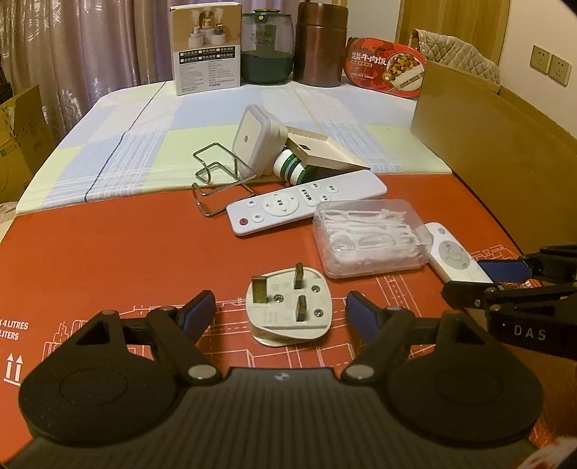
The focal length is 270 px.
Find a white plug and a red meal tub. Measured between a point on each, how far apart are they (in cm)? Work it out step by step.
White plug: pixel (288, 307), depth ≈ 15.0 cm
Red meal tub: pixel (385, 70), depth ≈ 50.7 cm
Gap in the image plane ≈ 46.7 cm
Depth gap = 50.7 − 15.0 = 35.7 cm
Straight-line distance = √(gap in the image plane² + depth gap²) = √(46.7² + 35.7²) = 58.8 cm
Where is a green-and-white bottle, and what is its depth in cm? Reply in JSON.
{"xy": [292, 170], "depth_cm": 24.8}
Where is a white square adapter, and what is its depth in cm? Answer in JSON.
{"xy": [256, 139], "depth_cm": 23.8}
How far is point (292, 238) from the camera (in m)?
0.216
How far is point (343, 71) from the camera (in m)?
0.539
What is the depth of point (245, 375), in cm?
6.0
